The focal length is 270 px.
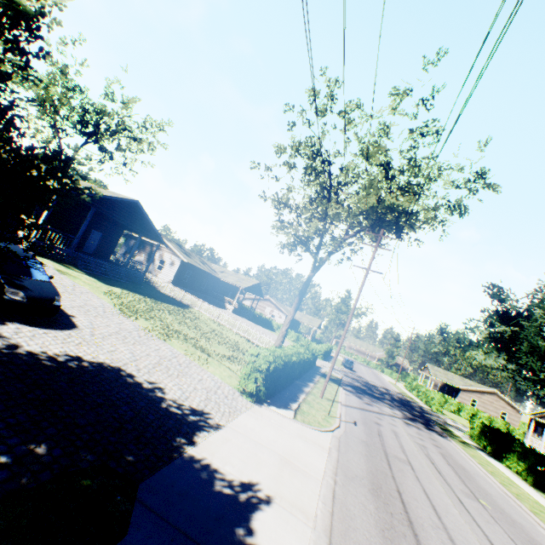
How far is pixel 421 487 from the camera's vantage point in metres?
10.2

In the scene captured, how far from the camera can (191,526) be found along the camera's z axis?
15.1 ft

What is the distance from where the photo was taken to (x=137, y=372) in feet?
30.0

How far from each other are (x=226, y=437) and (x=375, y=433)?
410 inches

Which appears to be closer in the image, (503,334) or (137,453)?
(137,453)

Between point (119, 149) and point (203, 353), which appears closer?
point (203, 353)

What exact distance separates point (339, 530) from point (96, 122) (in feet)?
143

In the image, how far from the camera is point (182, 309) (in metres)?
24.6

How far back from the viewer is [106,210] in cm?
2075

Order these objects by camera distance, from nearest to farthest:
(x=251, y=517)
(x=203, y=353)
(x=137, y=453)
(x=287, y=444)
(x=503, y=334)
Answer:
1. (x=251, y=517)
2. (x=137, y=453)
3. (x=287, y=444)
4. (x=203, y=353)
5. (x=503, y=334)

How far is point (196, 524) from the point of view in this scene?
4.68m

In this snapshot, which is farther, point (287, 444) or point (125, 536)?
point (287, 444)

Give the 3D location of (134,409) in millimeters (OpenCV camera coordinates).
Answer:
(-3638, 3593, 7164)

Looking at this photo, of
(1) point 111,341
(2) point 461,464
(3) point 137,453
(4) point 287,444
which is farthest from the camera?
(2) point 461,464

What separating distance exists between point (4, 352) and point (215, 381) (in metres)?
7.09

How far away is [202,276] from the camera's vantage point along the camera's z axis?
4131 centimetres

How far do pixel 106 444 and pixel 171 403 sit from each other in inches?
112

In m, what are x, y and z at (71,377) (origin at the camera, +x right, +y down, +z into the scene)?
(-5.25, 2.74, 7.11)

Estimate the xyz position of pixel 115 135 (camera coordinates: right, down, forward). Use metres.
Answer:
(-21.64, -18.82, 37.53)

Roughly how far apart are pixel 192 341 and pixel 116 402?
30.2 feet

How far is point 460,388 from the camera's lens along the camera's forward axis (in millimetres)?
54438

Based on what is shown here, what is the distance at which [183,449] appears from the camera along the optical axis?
6.62m

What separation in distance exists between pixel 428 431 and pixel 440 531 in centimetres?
1675
